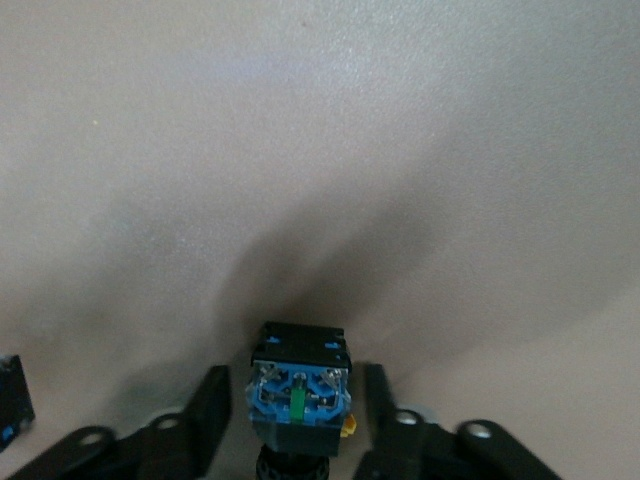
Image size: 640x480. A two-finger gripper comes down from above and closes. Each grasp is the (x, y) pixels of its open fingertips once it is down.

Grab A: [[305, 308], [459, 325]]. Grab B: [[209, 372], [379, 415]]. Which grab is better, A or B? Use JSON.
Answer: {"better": "B", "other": "slips"}

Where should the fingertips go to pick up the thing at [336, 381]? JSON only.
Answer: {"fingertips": [[227, 364], [374, 380]]}

